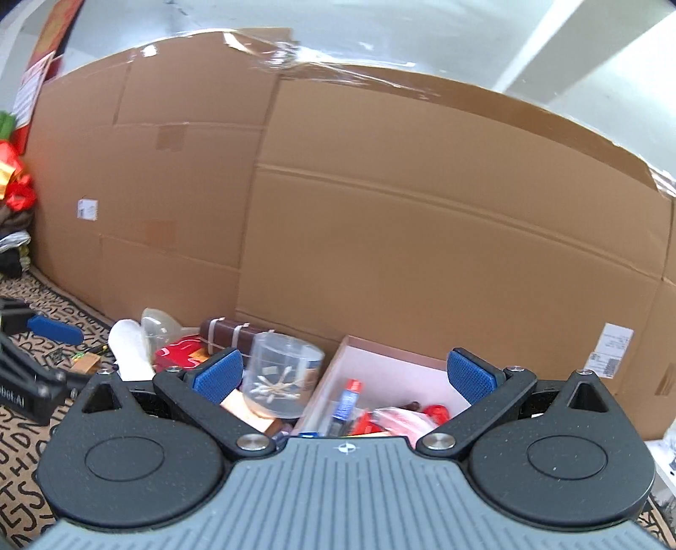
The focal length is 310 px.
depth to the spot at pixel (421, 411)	440 mm
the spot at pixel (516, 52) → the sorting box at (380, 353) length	1081 mm
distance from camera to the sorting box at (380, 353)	437 mm
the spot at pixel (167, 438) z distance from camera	49 mm
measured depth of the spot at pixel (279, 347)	369 mm
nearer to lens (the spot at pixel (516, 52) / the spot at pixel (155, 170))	The spot at pixel (155, 170)
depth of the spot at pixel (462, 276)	398 mm
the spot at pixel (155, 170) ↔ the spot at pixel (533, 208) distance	593 mm
